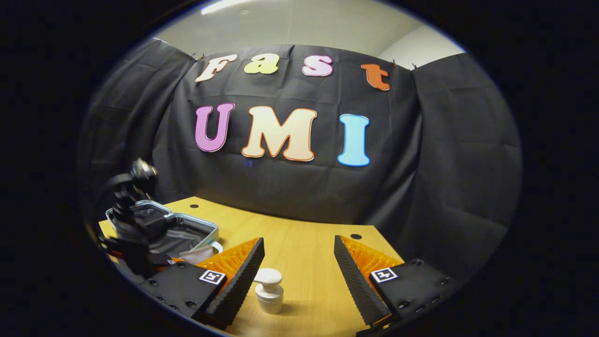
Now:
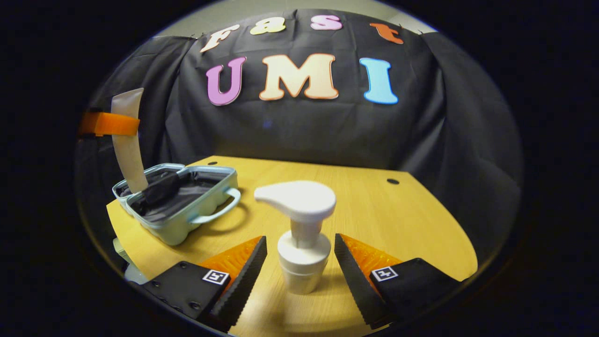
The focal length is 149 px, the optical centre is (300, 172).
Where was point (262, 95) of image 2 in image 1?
[244, 151]
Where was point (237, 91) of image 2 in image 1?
[222, 141]
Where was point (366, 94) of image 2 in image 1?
[339, 157]
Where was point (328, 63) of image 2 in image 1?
[309, 121]
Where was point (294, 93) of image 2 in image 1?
[273, 153]
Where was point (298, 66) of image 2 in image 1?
[281, 123]
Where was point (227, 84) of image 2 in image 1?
[213, 130]
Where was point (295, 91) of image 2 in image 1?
[275, 150]
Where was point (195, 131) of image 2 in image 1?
[180, 169]
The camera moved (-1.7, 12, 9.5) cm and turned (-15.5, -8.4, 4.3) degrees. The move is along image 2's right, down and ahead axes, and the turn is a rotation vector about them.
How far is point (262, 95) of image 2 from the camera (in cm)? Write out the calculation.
In image 1: (244, 151)
Lens distortion: too large to triangulate
Depth by eye ≈ 66.2 cm
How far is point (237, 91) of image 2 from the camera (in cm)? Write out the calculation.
In image 1: (222, 141)
Lens distortion: too large to triangulate
Depth by eye ≈ 65.2 cm
